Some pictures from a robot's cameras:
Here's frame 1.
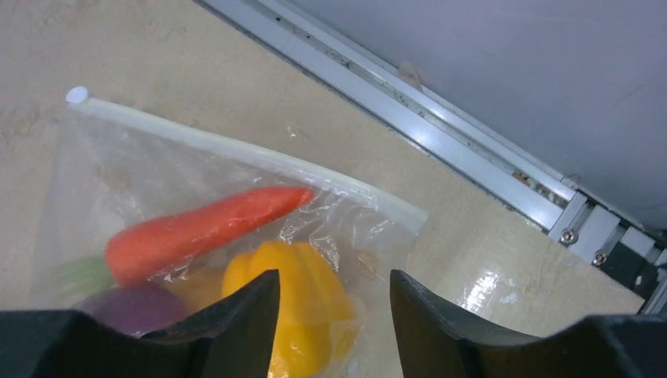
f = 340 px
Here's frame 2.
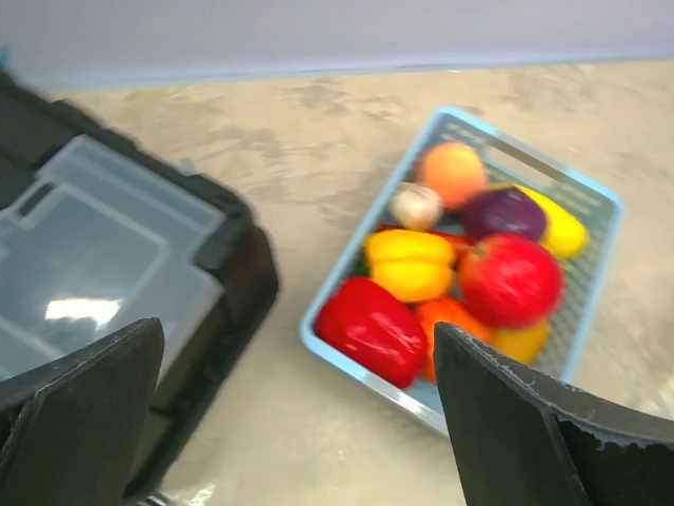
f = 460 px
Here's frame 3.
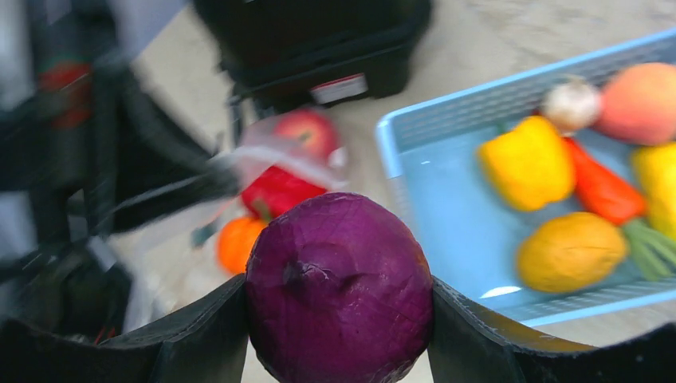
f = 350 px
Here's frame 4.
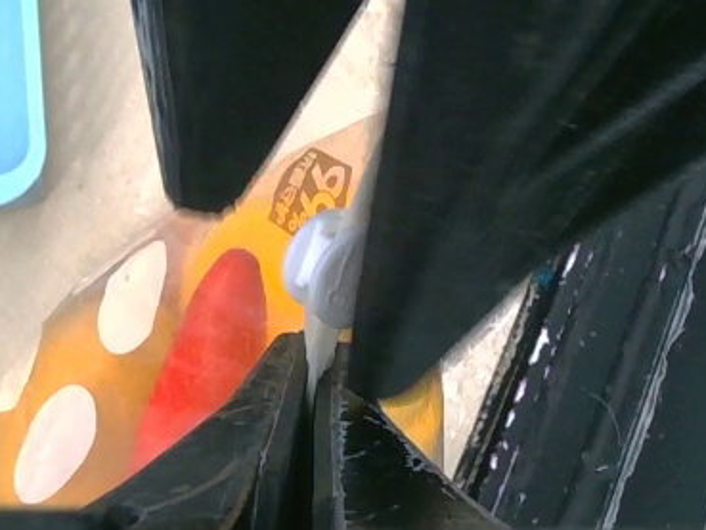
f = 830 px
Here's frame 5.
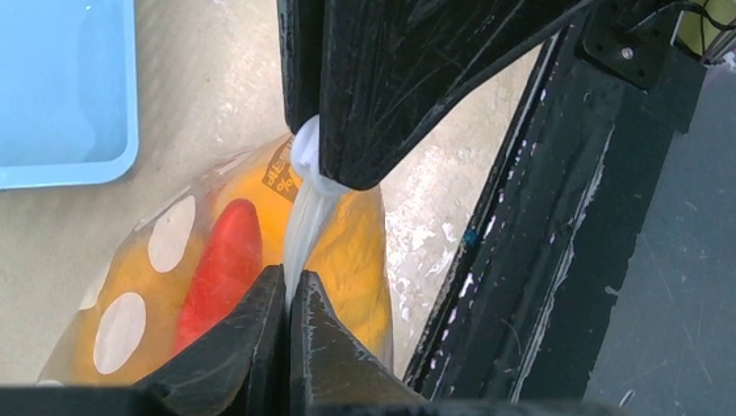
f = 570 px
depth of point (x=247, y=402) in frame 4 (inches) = 4.3
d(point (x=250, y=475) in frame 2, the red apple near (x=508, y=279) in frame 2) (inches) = 10.6
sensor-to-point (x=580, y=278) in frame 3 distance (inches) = 11.4
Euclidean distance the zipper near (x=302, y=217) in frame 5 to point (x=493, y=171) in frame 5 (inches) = 12.5
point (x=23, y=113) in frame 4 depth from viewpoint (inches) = 13.6
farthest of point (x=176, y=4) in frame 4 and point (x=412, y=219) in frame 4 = point (x=176, y=4) in frame 4
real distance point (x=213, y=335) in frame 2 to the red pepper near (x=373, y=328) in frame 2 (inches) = 5.1
